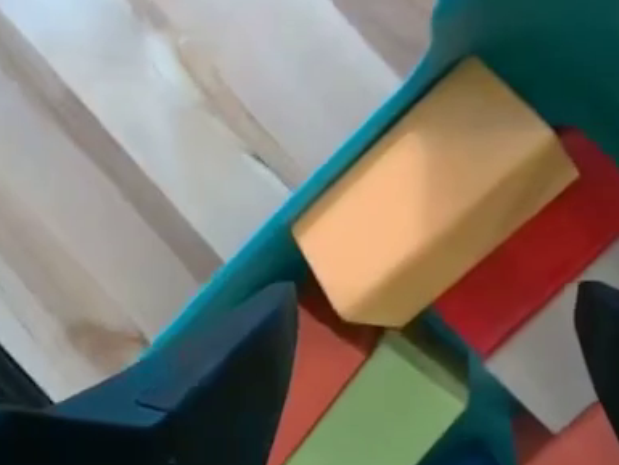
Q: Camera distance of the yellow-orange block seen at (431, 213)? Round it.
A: 12 centimetres
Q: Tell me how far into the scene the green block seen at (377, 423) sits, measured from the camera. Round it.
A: 16 centimetres
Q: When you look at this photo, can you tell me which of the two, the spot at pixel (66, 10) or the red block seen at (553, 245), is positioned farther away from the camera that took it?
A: the spot at pixel (66, 10)
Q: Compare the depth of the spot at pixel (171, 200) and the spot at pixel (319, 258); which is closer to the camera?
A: the spot at pixel (319, 258)
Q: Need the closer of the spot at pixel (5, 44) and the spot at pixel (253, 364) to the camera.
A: the spot at pixel (253, 364)
